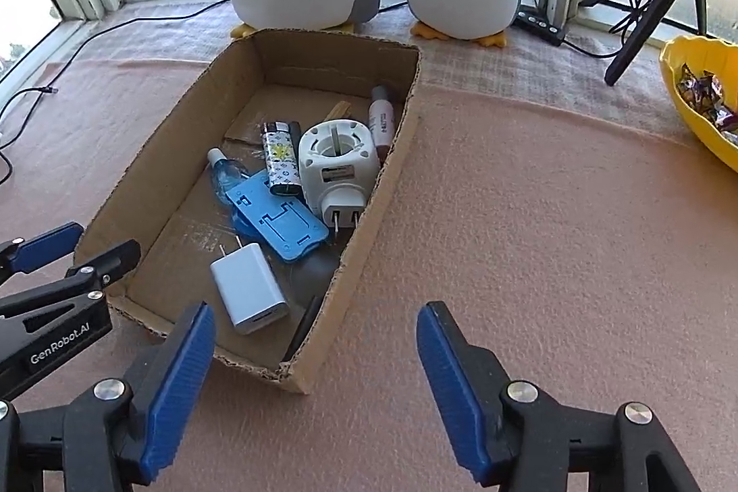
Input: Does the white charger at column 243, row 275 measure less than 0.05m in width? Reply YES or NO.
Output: YES
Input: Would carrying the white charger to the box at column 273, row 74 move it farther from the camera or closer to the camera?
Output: farther
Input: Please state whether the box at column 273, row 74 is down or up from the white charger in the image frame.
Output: up
